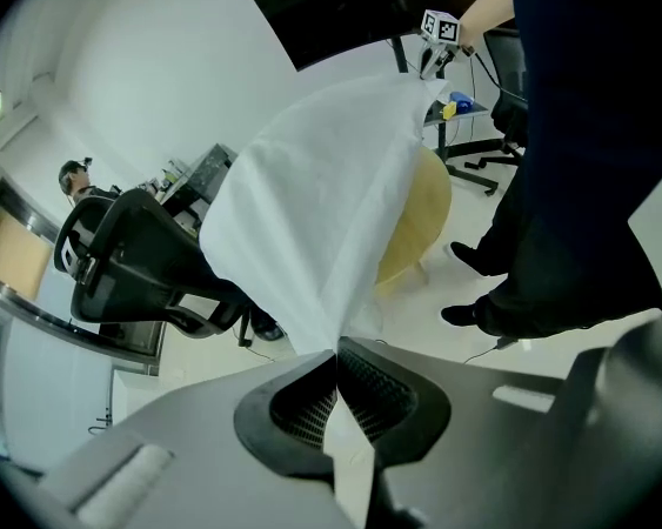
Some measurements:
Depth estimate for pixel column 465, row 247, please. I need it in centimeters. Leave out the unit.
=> 84.9
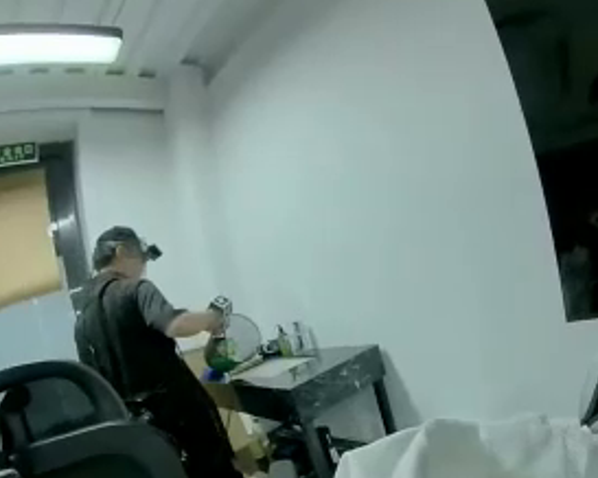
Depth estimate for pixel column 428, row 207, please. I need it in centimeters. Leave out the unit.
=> 118.9
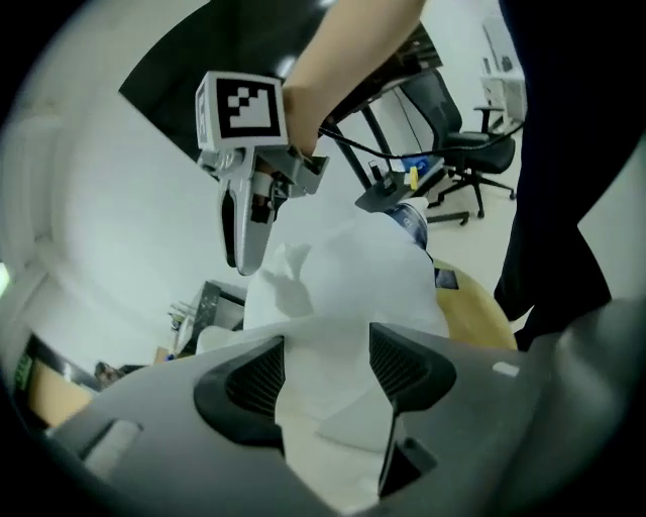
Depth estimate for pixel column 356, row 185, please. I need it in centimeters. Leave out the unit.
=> 102.7
